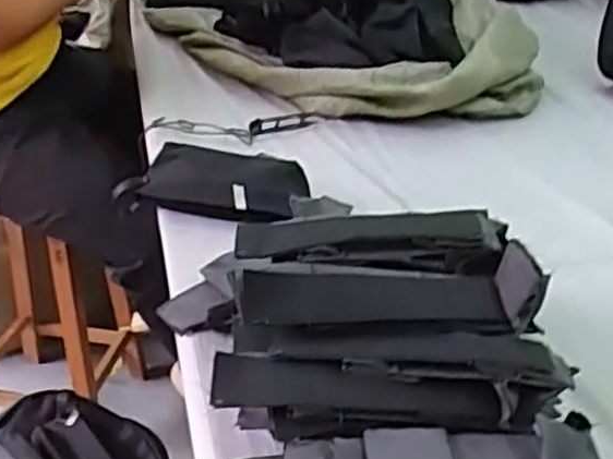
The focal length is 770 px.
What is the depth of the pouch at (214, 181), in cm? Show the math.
Endpoints: (145, 172), (310, 196)
Physical span ≈ 17.9 cm
Span in the image = √((310 - 145)² + (196 - 172)²) = 167 px
Depth = focal length × physical span / span in the image = 770 × 17.9 / 167 = 82.5 cm
